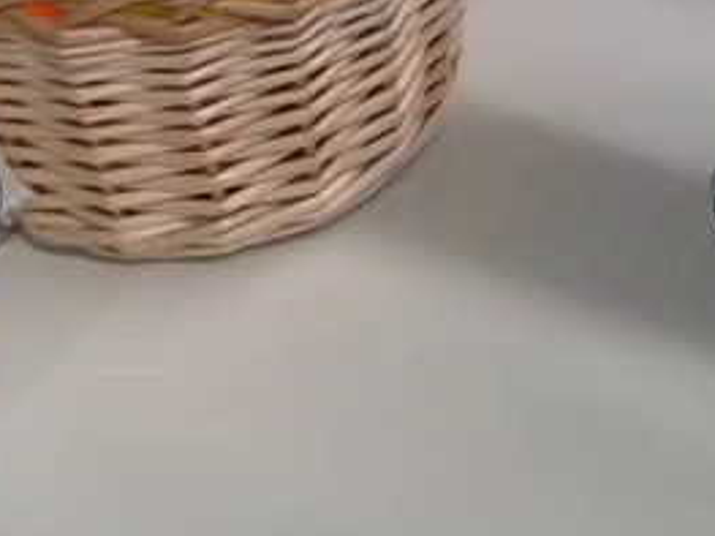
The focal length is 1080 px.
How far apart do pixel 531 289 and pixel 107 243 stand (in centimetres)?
13.5

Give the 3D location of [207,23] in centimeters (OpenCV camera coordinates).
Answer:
(-4.2, -6.8, 29.1)

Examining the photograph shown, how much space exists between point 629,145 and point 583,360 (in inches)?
4.15

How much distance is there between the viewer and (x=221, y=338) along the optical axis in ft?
1.092

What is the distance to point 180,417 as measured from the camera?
31.1 cm

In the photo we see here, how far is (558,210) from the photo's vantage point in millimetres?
368

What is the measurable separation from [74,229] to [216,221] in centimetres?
4.6

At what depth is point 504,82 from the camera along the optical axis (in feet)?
1.395

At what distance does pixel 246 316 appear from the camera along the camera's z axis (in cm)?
33.9

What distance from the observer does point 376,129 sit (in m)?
0.354

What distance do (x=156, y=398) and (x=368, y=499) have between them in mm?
71

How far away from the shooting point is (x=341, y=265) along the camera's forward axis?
0.355 metres

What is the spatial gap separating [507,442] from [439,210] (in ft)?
0.322

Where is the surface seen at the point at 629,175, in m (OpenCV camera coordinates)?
(0.093, -0.033, 0.379)

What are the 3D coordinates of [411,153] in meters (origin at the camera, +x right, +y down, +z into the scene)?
(0.019, -0.041, 0.385)

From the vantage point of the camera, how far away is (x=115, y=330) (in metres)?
0.338

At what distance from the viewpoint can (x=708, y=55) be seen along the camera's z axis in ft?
1.417

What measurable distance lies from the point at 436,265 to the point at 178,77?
0.104 metres
